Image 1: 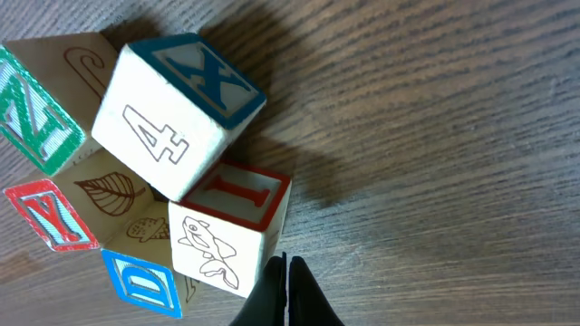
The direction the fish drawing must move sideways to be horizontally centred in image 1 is right.
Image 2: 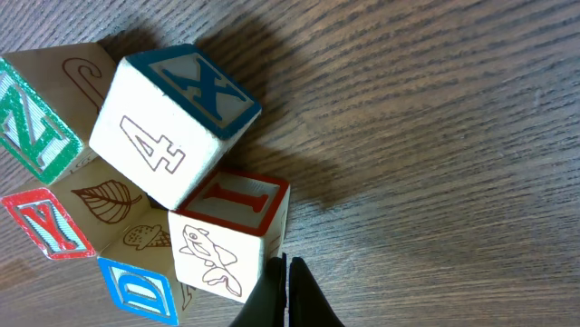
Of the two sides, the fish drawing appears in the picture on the left.
